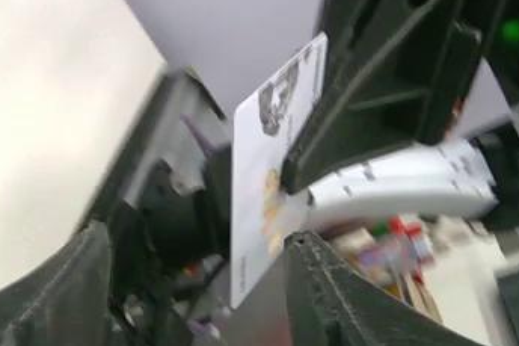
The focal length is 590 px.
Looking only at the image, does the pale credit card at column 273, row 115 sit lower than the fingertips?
no
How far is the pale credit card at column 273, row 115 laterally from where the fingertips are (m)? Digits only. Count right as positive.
0.019
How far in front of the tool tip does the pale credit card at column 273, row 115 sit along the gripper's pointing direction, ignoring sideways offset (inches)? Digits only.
1.6
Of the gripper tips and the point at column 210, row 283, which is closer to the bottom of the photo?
the point at column 210, row 283
